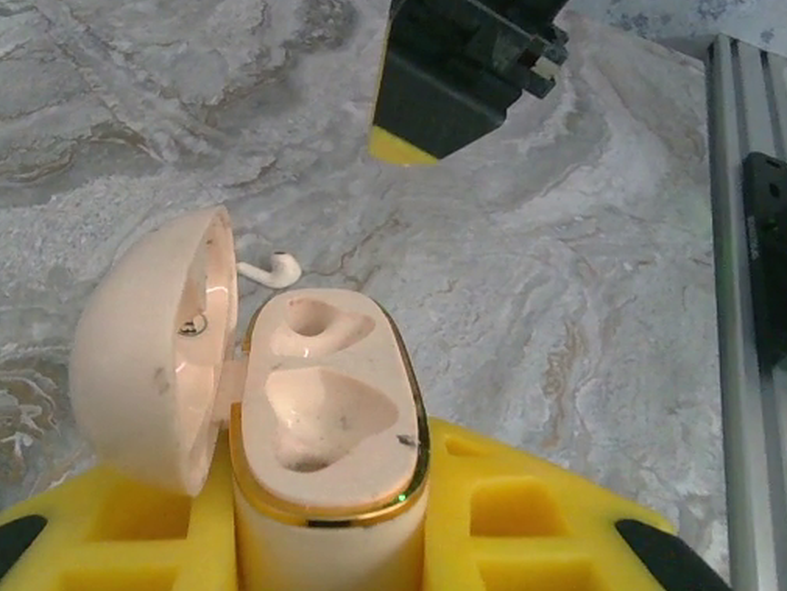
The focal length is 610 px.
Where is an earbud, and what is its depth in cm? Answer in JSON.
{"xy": [285, 272], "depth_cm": 29.9}
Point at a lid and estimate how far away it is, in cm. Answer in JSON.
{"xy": [158, 326], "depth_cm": 6.1}
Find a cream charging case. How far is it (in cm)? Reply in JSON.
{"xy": [320, 404], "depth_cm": 7.4}
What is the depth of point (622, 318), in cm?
33.3
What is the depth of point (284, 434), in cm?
6.9
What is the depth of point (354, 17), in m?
0.491
